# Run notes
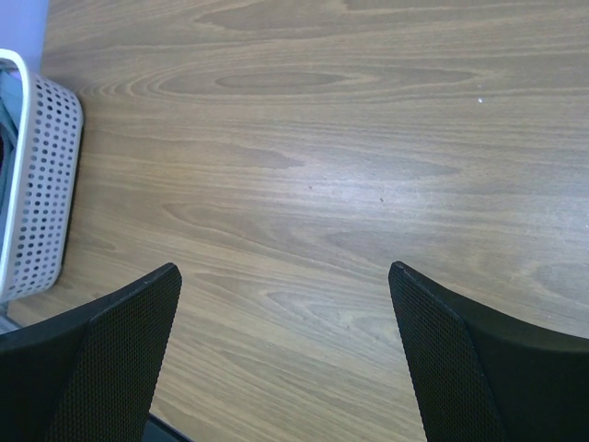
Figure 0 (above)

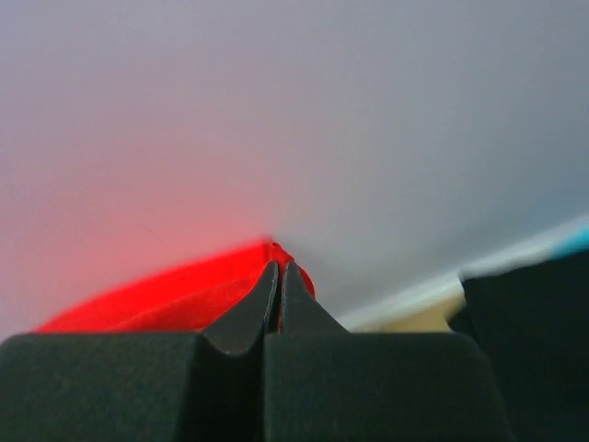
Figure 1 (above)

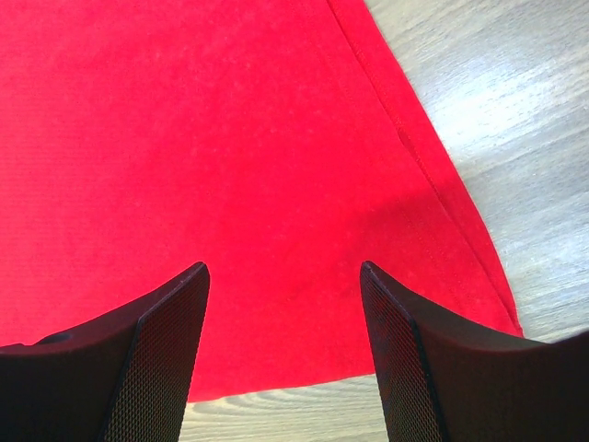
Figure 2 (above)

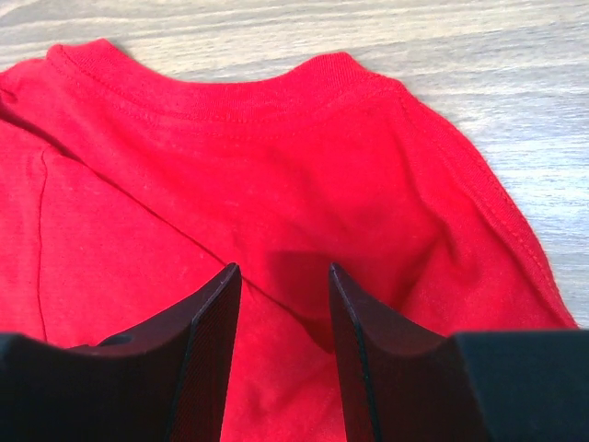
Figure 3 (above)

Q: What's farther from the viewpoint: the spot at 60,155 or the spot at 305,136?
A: spot at 60,155
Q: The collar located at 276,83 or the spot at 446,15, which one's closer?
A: spot at 446,15
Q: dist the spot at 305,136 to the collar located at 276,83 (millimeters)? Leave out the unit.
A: 28
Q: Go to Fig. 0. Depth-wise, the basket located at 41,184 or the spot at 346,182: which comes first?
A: spot at 346,182
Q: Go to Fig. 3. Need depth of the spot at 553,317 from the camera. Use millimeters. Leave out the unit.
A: 133
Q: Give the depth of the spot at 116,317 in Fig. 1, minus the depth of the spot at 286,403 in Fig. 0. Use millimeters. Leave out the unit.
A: 107
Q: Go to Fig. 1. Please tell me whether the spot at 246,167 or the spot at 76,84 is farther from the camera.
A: spot at 246,167
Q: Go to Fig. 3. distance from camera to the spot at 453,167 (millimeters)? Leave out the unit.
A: 139
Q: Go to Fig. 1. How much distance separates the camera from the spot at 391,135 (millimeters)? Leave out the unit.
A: 342
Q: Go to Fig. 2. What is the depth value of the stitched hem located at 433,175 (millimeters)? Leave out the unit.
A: 201
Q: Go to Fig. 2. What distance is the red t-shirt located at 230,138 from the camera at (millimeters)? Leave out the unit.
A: 242
